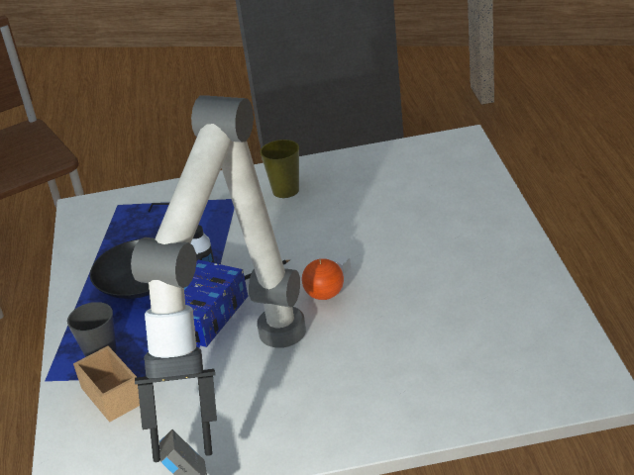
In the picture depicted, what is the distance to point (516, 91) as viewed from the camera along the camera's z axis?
14.524ft

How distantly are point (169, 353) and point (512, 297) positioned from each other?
0.703m

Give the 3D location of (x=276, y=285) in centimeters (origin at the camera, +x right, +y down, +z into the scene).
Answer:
(-6.9, 8.3, 179.7)

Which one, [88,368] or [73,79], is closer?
[88,368]

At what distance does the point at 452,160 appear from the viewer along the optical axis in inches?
91.03

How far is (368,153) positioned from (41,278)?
5.749 ft

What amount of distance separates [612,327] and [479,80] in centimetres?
149.3

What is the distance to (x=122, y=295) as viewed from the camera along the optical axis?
1.978 m

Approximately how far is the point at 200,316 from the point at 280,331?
146 mm

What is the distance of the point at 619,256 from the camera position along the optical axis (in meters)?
3.433

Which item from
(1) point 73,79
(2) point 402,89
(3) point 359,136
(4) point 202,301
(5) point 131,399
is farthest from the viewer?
(1) point 73,79

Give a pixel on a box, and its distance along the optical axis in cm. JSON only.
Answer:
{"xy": [180, 456], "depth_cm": 151.5}

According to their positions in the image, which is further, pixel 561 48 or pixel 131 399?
pixel 561 48

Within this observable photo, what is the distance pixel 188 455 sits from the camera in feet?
5.092

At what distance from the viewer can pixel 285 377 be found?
1.800 m

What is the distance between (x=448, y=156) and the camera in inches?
91.63

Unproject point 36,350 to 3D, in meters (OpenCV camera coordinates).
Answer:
(-0.909, 0.367, 3.376)

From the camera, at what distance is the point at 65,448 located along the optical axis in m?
1.719
